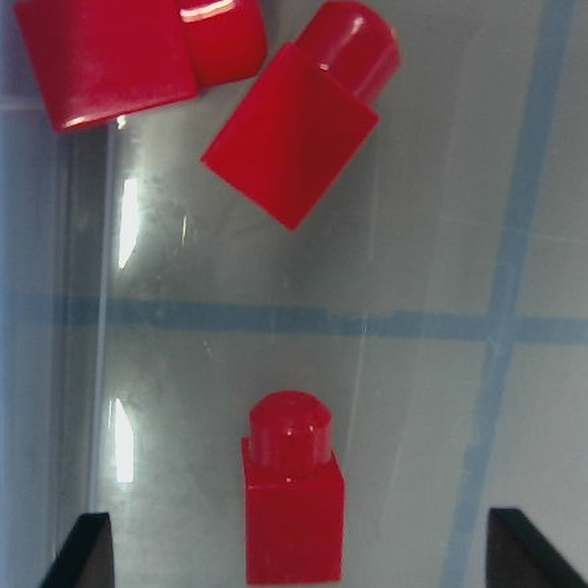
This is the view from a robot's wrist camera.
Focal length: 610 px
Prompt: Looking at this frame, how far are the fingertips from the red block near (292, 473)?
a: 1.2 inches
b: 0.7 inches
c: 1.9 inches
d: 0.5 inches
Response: a

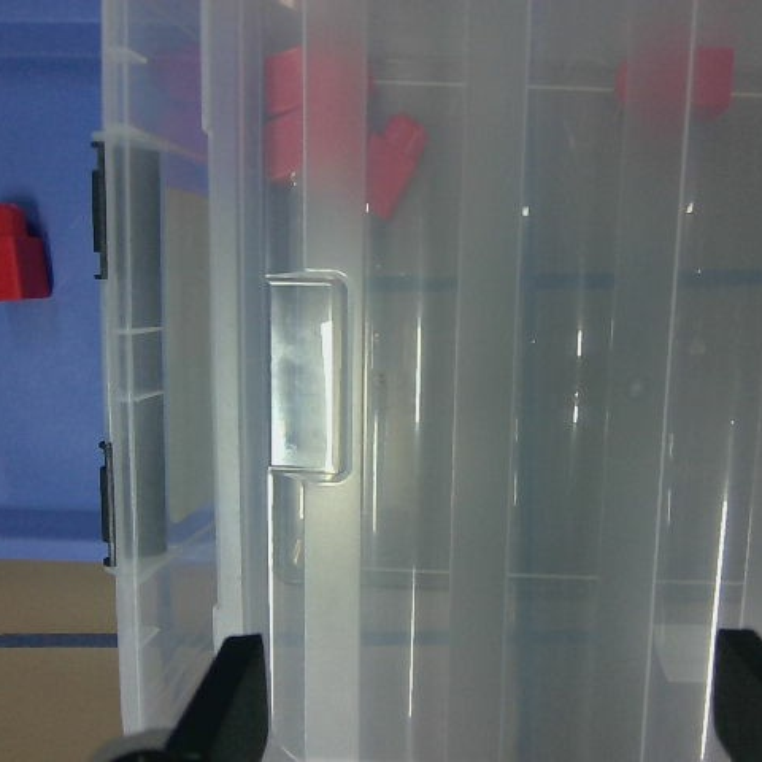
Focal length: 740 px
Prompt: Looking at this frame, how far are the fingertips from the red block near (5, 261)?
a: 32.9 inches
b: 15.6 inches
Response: b

